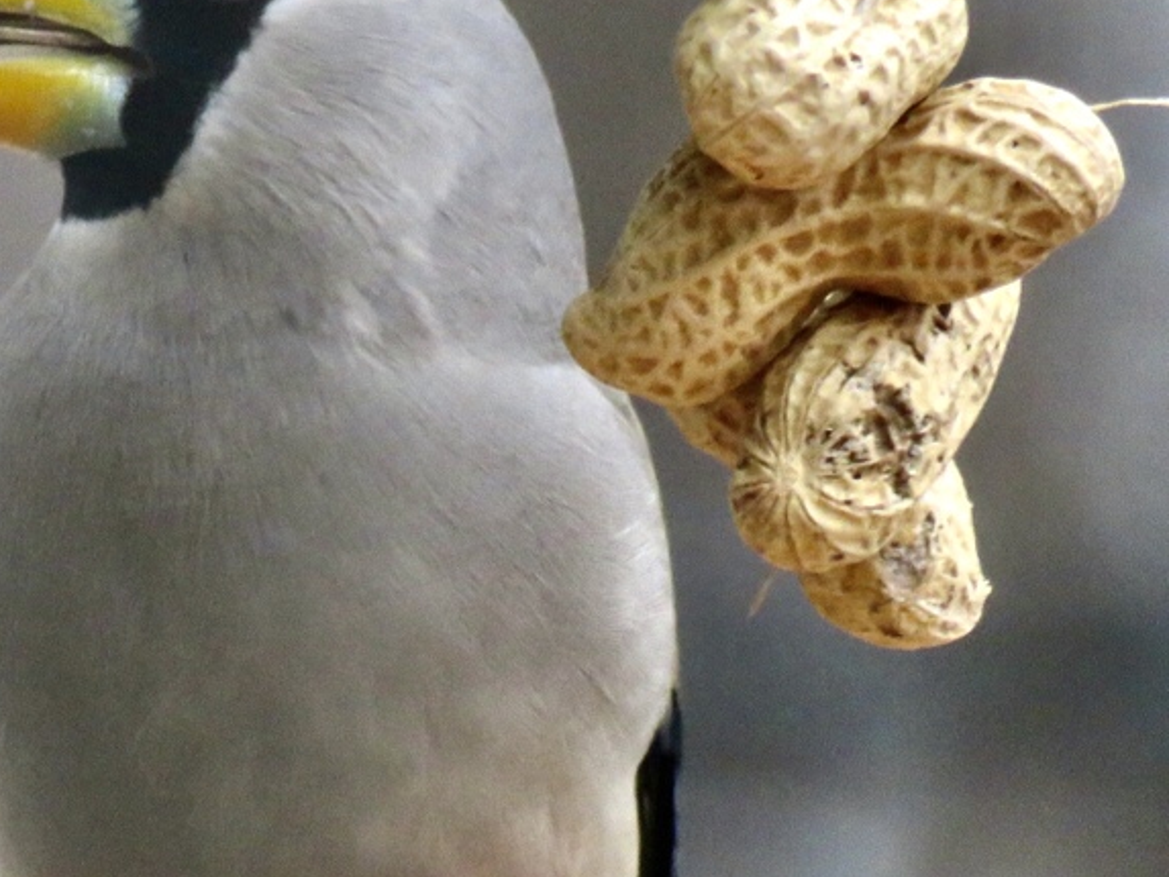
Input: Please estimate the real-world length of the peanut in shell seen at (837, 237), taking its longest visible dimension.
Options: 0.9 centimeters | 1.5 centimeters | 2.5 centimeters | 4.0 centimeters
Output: 4.0 centimeters
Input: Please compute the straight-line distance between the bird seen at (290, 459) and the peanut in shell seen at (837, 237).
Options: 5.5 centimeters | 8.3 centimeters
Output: 5.5 centimeters
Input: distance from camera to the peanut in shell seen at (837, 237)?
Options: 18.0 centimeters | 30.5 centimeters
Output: 30.5 centimeters
